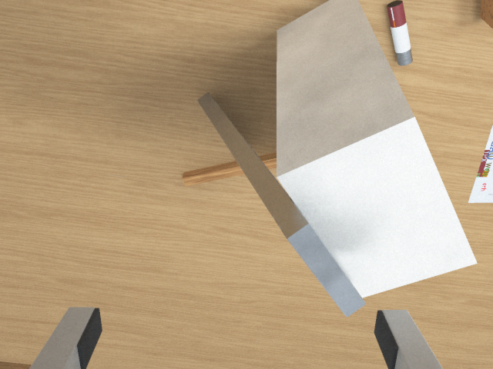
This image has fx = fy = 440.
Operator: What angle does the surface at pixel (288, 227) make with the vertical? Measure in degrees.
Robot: 0
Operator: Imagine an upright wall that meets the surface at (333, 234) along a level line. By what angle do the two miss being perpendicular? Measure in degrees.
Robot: 0
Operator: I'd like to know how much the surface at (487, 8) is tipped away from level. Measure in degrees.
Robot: 90
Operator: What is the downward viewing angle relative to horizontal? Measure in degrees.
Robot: 51
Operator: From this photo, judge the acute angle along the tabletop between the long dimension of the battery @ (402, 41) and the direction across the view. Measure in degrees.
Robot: 68
